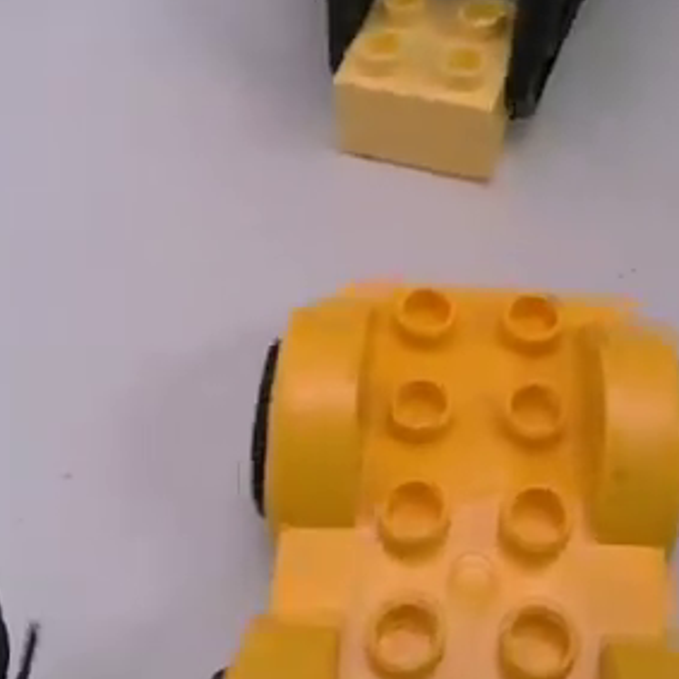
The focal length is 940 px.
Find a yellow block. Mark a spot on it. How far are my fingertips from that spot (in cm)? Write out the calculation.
Where the fingertips would meet: at (457, 617), depth ≈ 9.5 cm
Yellow block: at (423, 70), depth ≈ 18.2 cm
Ahead = object depth − fingertip depth = 18.2 − 9.5 = 8.7 cm
Right of the fingertips ≈ -0.6 cm
Down from the fingertips ≈ -7.5 cm
Straight-line distance = √(ahead² + right² + down²) = √(8.7² + (-0.6)² + (-7.5)²) = 11.5 cm
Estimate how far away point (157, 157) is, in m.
0.19
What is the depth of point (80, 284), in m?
0.17
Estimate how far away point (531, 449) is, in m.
0.13
